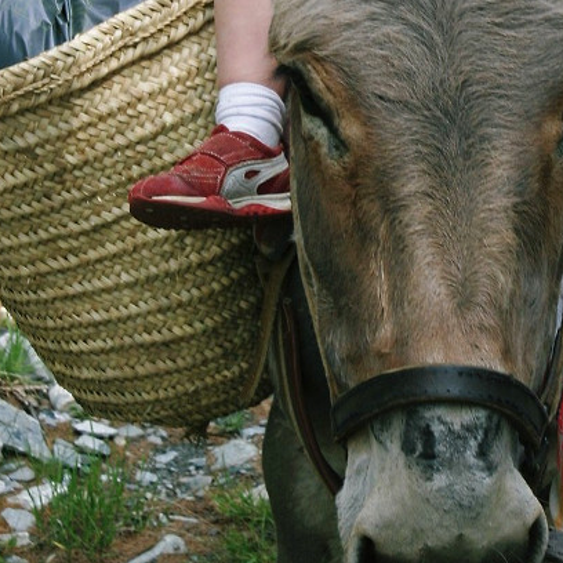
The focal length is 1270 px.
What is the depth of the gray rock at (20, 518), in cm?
437.5
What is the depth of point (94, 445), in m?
4.828
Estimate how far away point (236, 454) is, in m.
4.969
